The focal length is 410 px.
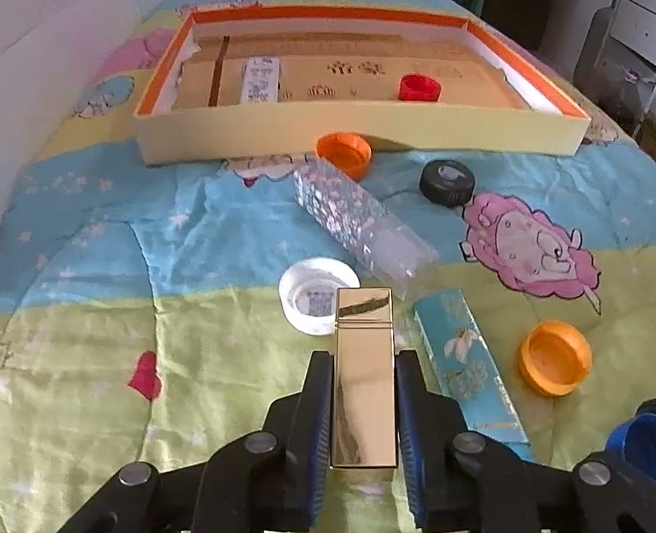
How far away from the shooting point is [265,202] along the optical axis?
0.20 meters

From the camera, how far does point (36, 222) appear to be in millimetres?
187

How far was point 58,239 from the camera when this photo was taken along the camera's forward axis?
180 millimetres

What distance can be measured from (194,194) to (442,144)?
0.488ft

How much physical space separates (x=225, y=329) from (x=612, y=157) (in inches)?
12.29

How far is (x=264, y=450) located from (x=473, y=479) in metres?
0.04

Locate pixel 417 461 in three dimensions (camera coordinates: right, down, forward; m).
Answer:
(0.017, 0.040, 0.075)

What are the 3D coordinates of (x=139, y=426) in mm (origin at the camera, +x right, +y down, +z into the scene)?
(-67, 56, 126)

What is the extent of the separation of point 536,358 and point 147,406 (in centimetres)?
14.8

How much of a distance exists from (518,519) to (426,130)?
216mm

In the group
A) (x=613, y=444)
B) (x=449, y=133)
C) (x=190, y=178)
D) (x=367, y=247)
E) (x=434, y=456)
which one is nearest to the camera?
(x=434, y=456)

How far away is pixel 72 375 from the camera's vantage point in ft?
0.44

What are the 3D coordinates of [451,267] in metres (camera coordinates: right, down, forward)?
(0.056, 0.001, 0.181)

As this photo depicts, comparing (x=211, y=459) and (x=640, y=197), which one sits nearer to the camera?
(x=211, y=459)

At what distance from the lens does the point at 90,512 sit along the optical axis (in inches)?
2.30

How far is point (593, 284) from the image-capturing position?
178 millimetres

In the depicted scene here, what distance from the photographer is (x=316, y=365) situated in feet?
0.38

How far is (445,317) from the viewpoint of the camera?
0.500 ft

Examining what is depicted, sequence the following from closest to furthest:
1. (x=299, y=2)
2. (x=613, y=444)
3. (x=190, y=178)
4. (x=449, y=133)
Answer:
(x=613, y=444)
(x=190, y=178)
(x=449, y=133)
(x=299, y=2)

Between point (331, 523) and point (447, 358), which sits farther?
point (447, 358)

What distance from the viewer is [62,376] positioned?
0.13 meters

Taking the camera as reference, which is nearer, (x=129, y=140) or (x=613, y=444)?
(x=613, y=444)

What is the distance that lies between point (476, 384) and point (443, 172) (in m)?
0.12
